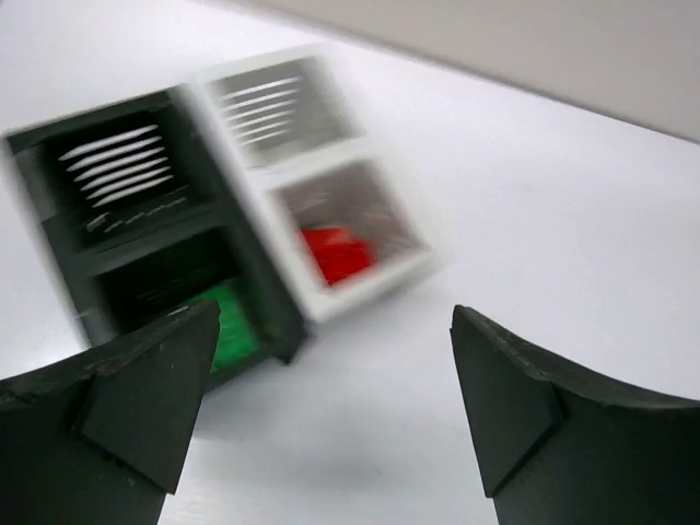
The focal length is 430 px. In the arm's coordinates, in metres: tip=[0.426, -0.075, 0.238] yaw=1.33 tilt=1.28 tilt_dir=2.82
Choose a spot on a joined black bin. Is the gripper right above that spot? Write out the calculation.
Joined black bin: at (246, 275)
Where the gripper would land: (274, 386)
Gap right in the picture ≈ -0.030 m
Gap up in the picture ≈ 0.050 m
Picture right, in the arm's axes = (cos(yaw), sin(yaw)) = (cos(1.33), sin(1.33)) = (0.238, 0.971)
Picture up, in the arm's axes = (-sin(yaw), cos(yaw)) = (-0.971, 0.238)
Move = gap right · picture right + gap up · picture up = -0.030 · (0.238, 0.971) + 0.050 · (-0.971, 0.238) = (-0.056, -0.017) m
Goal = tip + move = (0.426, -0.075) + (-0.056, -0.017) = (0.370, -0.092) m
Length of the move = √((-0.056)² + (-0.017)²) = 0.059 m
Lined up (within 0.02 m)? 0.059 ≥ 0.02, so no
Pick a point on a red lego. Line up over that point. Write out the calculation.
Red lego: at (337, 255)
Where the gripper would land: (274, 386)
Gap right in the picture ≈ 0.036 m
Gap up in the picture ≈ 0.090 m
Picture right, in the arm's axes = (cos(yaw), sin(yaw)) = (cos(1.33), sin(1.33)) = (0.238, 0.971)
Picture up, in the arm's axes = (-sin(yaw), cos(yaw)) = (-0.971, 0.238)
Move = gap right · picture right + gap up · picture up = 0.036 · (0.238, 0.971) + 0.090 · (-0.971, 0.238) = (-0.079, 0.056) m
Goal = tip + move = (0.426, -0.075) + (-0.079, 0.056) = (0.347, -0.019) m
Length of the move = √((-0.079)² + 0.056²) = 0.097 m
Lined up before moving (within 0.02 m)? 0.097 ≥ 0.02, so no
